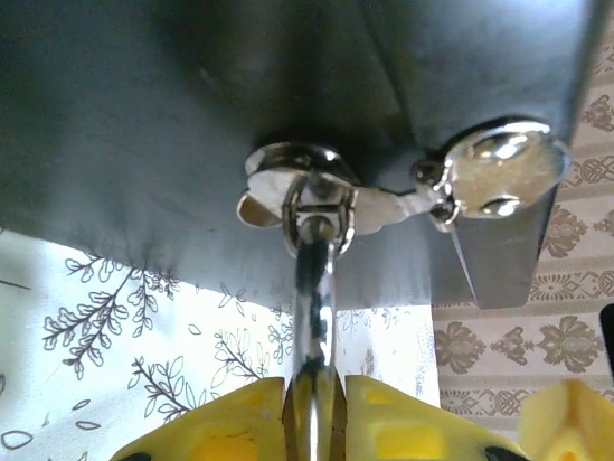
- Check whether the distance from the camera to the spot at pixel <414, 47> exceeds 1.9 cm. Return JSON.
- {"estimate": true}
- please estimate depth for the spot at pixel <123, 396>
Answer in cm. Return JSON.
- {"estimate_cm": 9.3}
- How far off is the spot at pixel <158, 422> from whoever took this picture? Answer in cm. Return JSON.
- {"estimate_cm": 10.1}
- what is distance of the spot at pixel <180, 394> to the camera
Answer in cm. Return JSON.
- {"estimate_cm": 10.9}
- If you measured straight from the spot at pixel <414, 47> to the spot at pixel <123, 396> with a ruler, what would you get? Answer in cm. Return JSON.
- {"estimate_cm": 8.9}
